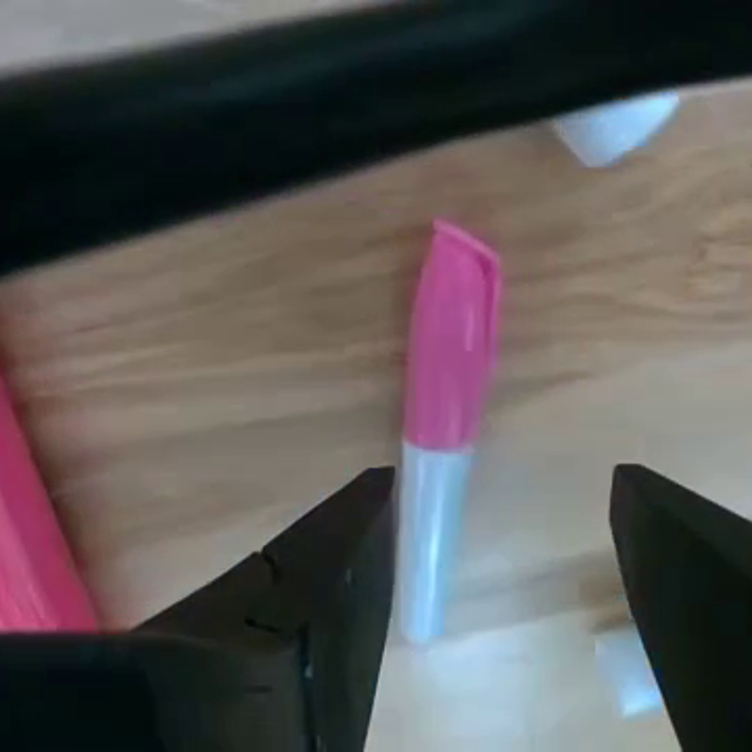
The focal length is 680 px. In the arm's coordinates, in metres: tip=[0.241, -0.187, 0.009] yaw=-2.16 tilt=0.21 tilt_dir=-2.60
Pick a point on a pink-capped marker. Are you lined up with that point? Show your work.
Pink-capped marker: pixel (445, 358)
Where the gripper would land: (482, 439)
Error right in the image ≈ -0.008 m
Error up in the image ≈ 0.019 m
Image right, in the arm's axes = (cos(yaw), sin(yaw)) = (cos(-2.16), sin(-2.16)) = (-0.556, -0.831)
Image up, in the arm's axes = (-sin(yaw), cos(yaw)) = (0.831, -0.556)
Move = error right × image right + error up × image up = -0.008 × (-0.556, -0.831) + 0.019 × (0.831, -0.556) = (0.020, -0.004) m
Target = tip + move = (0.241, -0.187) + (0.020, -0.004) = (0.261, -0.191) m
Distance to move = √(0.020² + (-0.004)²) = 0.02040 m
Lined up (within 0.02 m)? 0.02040 ≥ 0.02, so no
